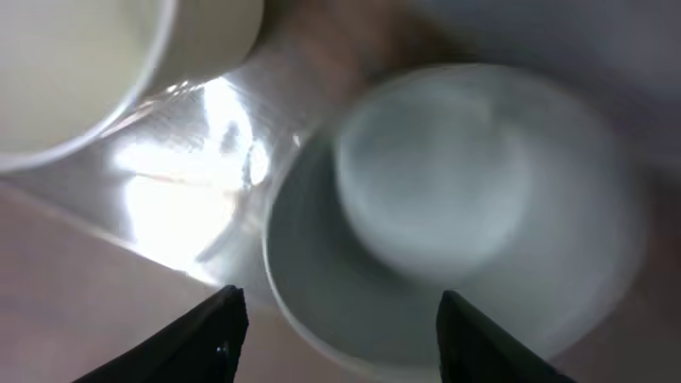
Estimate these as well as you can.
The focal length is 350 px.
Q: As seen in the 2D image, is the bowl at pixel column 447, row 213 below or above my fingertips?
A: above
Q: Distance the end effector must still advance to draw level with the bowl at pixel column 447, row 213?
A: roughly 8.1cm
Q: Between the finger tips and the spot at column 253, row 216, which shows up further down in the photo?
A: the finger tips
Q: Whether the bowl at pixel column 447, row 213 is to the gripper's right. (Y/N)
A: Y
